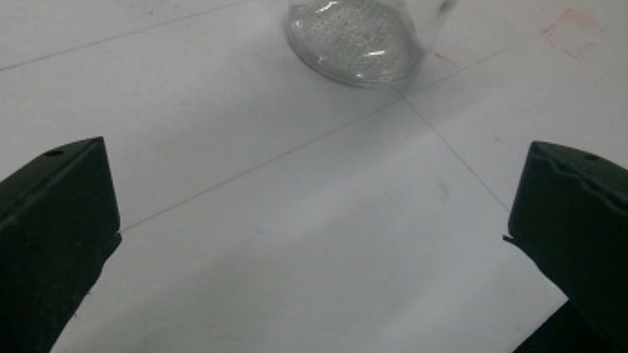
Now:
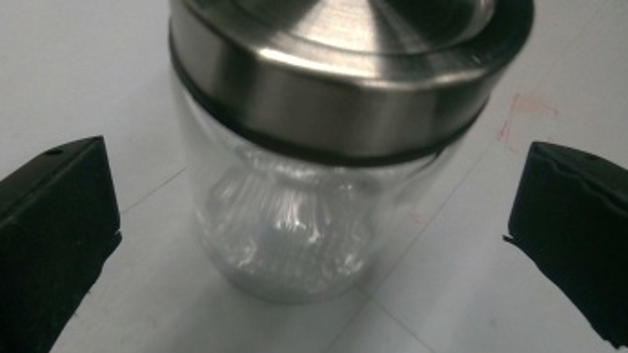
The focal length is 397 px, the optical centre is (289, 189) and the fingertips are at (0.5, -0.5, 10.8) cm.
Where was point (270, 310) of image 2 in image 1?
[328, 84]
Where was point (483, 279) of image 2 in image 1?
[497, 112]
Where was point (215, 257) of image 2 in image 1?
[295, 44]
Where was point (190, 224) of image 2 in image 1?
[280, 22]
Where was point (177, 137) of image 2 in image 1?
out of view
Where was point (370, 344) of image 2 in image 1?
[396, 123]
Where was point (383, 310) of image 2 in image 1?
[412, 107]
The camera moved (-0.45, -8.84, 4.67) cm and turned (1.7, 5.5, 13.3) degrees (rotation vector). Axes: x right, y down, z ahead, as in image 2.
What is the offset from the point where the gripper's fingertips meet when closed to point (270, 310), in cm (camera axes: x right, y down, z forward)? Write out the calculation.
Match in image 1: (328, 84)
Lens distortion: small
Without the rotation = (328, 84) rotated by (-1.7, -5.5, -13.3) degrees = (266, 95)
Parallax in y = 95 − 310 = -215 px
Pixels from centre = 95 − 189 = -94 px
Depth = (focal length × move down − pixels from centre × move ahead) / parallax = (397 × (-8.84) − (-94) × 4.67) / (-215) = (-3509.48 − (-438.98)) / (-215) = -3070.5 / (-215) = 14.3 cm
Right of the camera = (x − centre x) × depth / focal length = (270 − 289) × 14.3 / 397 = -0.7 cm
Down from the camera = (y − centre y) × depth / focal length = (310 − 189) × 14.3 / 397 = 4.4 cm
Offset = (right, down, depth) − fingertips = (-0.7, 4.4, 14.3) − (0.5, -0.5, 10.8) = (-1.2, 4.9, 3.5) cm
Between the fingers? no
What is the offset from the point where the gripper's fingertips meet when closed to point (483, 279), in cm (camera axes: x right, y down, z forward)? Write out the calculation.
Match in image 1: (497, 112)
Lens distortion: small
Without the rotation = (497, 112) rotated by (-1.7, -5.5, -13.3) degrees = (429, 88)
Parallax in y = 88 − 279 = -191 px
Pixels from centre = 88 − 189 = -101 px
Depth = (focal length × move down − pixels from centre × move ahead) / parallax = (397 × (-8.84) − (-101) × 4.67) / (-191) = (-3509.48 − (-471.67)) / (-191) = -3037.81 / (-191) = 15.9 cm
Right of the camera = (x − centre x) × depth / focal length = (483 − 289) × 15.9 / 397 = 7.8 cm
Down from the camera = (y − centre y) × depth / focal length = (279 − 189) × 15.9 / 397 = 3.6 cm
Offset = (right, down, depth) − fingertips = (7.8, 3.6, 15.9) − (0.5, -0.5, 10.8) = (7.3, 4.1, 5.1) cm
Between the fingers? no
